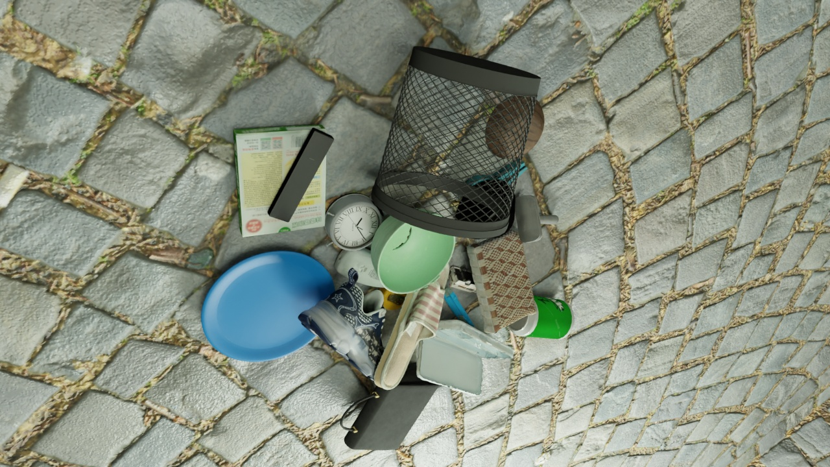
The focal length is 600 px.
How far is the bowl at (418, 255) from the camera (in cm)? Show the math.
Edges: (372, 241), (447, 265)
Actual span parallel to the image plane ≈ 13.1 cm
Apparent span = √((447 - 372)² + (265 - 241)²) = 79 px
Distance from the camera = focal length × actual span / apparent span = 600 × 13.1 / 79 = 99.5 cm
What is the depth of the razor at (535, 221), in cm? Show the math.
Edges: (531, 195), (531, 242)
Actual span parallel to the image plane ≈ 9.1 cm
Apparent span = 242 - 195 = 47 px
Distance from the camera = focal length × actual span / apparent span = 600 × 9.1 / 47 = 116.2 cm
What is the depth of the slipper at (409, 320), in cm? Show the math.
Edges: (445, 266), (396, 386)
Actual span parallel to the image plane ≈ 23.8 cm
Apparent span = √((445 - 396)² + (386 - 266)²) = 130 px
Distance from the camera = focal length × actual span / apparent span = 600 × 23.8 / 130 = 109.8 cm
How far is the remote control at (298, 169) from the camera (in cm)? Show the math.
Edges: (324, 131), (277, 219)
Actual span parallel to the image plane ≈ 14.8 cm
Apparent span = √((324 - 277)² + (219 - 131)²) = 100 px
Distance from the camera = focal length × actual span / apparent span = 600 × 14.8 / 100 = 88.8 cm
